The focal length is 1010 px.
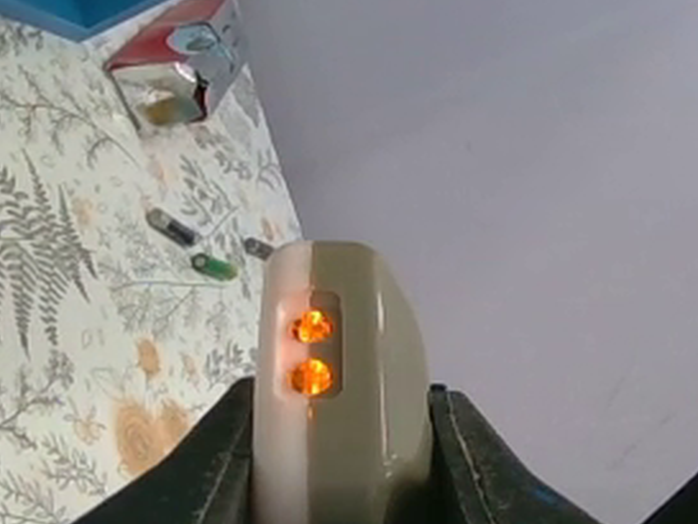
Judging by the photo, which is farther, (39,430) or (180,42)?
(180,42)

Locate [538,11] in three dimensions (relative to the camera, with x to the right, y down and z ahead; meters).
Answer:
(0.163, -0.216, 0.868)

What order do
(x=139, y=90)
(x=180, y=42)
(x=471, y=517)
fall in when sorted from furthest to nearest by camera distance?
(x=180, y=42) > (x=139, y=90) > (x=471, y=517)

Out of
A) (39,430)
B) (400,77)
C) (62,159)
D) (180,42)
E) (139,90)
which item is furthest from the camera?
(400,77)

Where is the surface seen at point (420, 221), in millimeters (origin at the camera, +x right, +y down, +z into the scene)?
(63, -35, 878)

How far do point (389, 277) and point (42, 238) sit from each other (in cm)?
35.6

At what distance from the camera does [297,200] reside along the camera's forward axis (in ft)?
3.001

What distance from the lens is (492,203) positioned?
0.860 m

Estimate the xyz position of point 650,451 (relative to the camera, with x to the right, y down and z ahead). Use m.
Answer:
(0.243, 0.152, 0.799)

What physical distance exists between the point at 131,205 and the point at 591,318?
0.423 metres

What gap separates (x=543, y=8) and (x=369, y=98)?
170 millimetres

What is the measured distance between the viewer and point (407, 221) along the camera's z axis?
0.881 metres

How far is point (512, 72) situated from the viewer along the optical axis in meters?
0.868

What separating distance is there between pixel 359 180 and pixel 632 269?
250mm

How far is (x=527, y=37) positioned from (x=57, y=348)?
567mm

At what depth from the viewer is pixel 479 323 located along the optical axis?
0.851 metres

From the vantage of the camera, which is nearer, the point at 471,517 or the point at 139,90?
the point at 471,517

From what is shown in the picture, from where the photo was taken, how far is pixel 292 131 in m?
0.925

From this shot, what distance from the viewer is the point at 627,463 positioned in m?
0.803

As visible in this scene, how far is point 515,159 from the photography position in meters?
0.859

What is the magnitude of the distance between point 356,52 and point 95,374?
53.3cm

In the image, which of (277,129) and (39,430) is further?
(277,129)

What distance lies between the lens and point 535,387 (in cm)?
83.2
